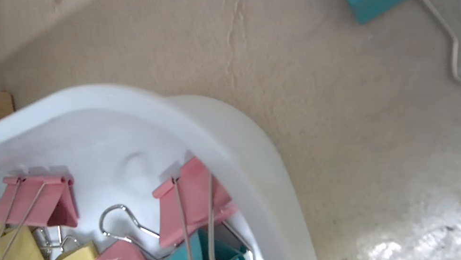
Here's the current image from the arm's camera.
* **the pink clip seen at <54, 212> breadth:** 2.6 cm
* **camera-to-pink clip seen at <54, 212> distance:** 17.7 cm
